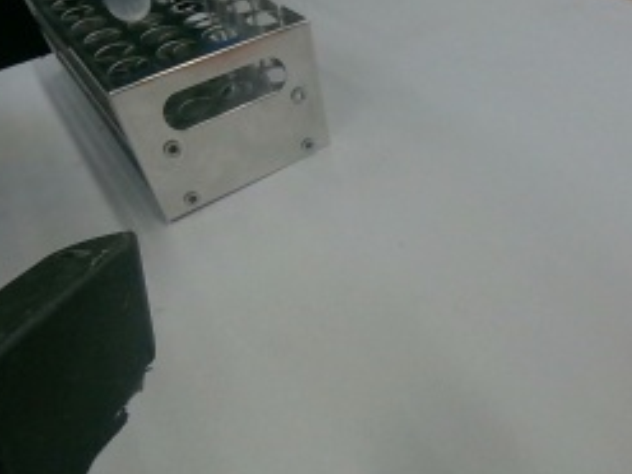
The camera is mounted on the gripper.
Can you tell how far the spot at pixel (544, 317) is from the camera? 8.3 inches
how far away is the metal rack at pixel (210, 90) from the camera in this shot 11.1 inches
Let me know the depth of the spot at pixel (126, 309). 3.2 inches
I'd like to know the distance between the spot at pixel (233, 472) and the metal rack at pixel (210, 90). 7.1 inches
Where along the depth axis is the spot at pixel (429, 368), counting from the camera? 8.0 inches
In this photo, does the spot at pixel (123, 253) lie less than 2 inches from the point the shot was taken from? no
I'd like to know which is nearer the camera: the spot at pixel (454, 1) or the spot at pixel (597, 358). the spot at pixel (597, 358)
